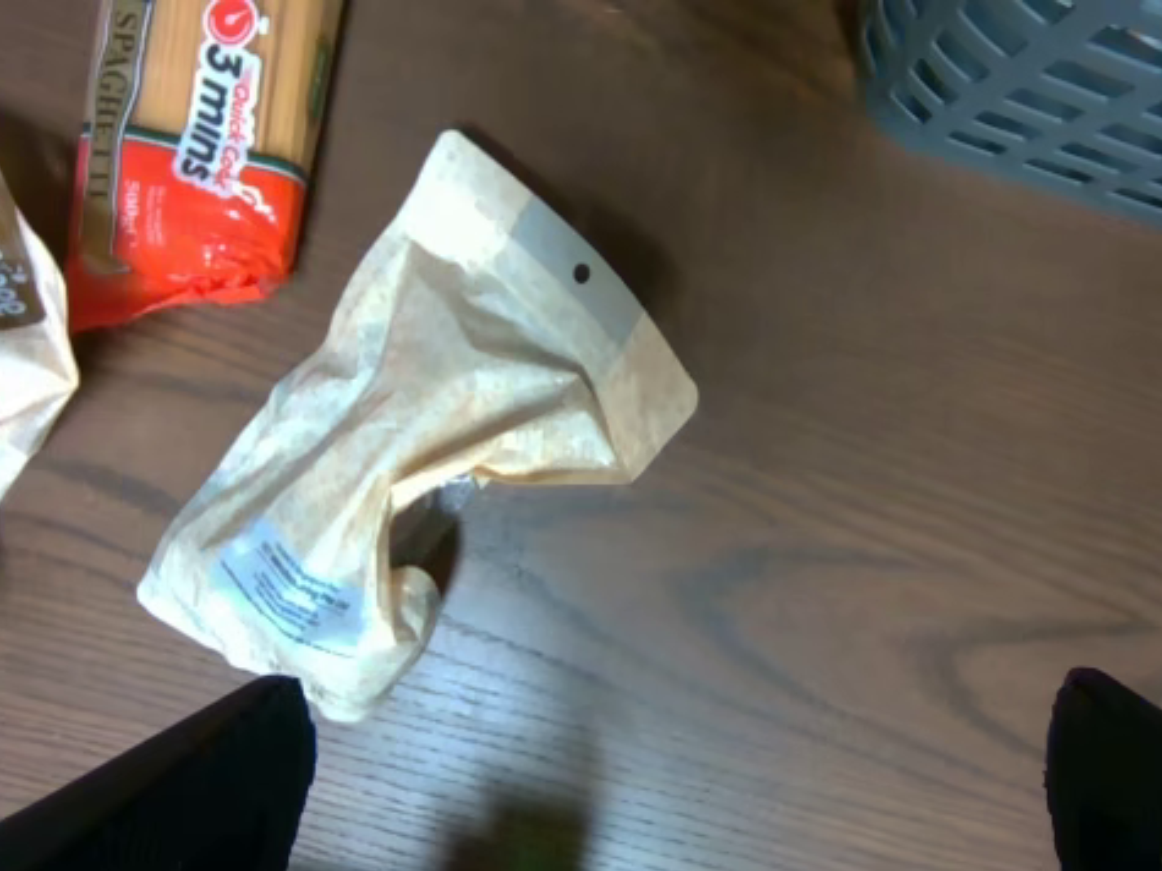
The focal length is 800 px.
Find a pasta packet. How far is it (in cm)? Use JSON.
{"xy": [209, 64], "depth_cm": 28.7}
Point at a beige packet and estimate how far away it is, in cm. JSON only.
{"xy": [492, 370], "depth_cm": 29.0}
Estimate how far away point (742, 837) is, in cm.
34.4
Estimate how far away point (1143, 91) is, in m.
0.219
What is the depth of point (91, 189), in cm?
28.5
